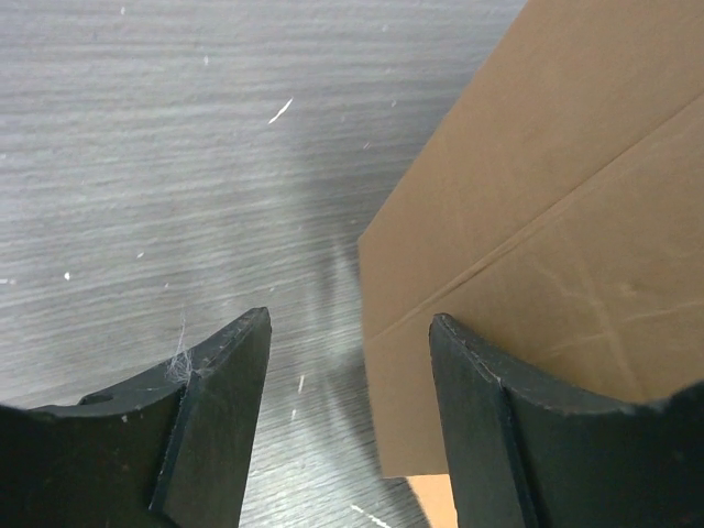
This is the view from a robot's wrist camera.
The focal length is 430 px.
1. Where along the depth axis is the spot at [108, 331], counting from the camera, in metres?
Looks like 0.22 m.
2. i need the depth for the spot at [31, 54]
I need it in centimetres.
Its depth is about 24 cm.
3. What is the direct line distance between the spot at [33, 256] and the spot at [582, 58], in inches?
Looks like 10 in.
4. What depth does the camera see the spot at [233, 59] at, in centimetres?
About 28 cm from the camera.
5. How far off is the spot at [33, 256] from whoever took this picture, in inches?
Its depth is about 9 in.
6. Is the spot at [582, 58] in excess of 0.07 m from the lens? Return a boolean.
true
